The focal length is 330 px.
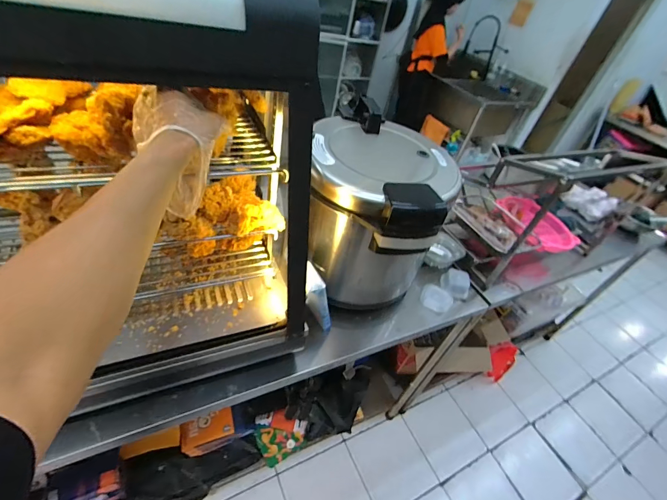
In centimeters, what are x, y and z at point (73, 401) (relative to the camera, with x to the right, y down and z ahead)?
(-18.0, 10.5, 23.2)

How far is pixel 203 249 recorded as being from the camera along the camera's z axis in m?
0.67

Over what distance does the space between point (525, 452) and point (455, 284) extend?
1134mm

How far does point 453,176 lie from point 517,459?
1.48 meters

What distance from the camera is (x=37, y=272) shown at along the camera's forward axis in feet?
0.76

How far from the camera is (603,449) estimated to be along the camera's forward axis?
1.63 metres

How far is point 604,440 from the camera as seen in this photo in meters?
1.68

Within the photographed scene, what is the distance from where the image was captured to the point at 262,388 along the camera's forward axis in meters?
0.69

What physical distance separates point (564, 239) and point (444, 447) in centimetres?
103.0

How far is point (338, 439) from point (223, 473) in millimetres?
487

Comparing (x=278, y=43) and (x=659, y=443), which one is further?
(x=659, y=443)

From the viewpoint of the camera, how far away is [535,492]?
4.653 feet

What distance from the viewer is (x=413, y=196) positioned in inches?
24.04

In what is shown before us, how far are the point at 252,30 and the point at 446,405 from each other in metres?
1.78

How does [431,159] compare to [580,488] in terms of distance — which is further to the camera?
[580,488]

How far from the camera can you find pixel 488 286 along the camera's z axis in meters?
1.04

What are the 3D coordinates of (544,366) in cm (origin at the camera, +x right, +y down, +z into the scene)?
(127.1, 70.0, 201.0)

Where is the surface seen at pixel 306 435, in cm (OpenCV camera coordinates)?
(-10.1, 70.3, 126.9)

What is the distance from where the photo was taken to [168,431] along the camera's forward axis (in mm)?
1123

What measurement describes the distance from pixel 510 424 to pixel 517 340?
0.47 metres

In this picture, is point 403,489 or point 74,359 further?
point 403,489

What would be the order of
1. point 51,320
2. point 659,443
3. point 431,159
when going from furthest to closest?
point 659,443
point 431,159
point 51,320

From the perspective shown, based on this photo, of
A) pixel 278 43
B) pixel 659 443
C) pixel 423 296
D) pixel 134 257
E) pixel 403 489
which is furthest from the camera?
pixel 659 443
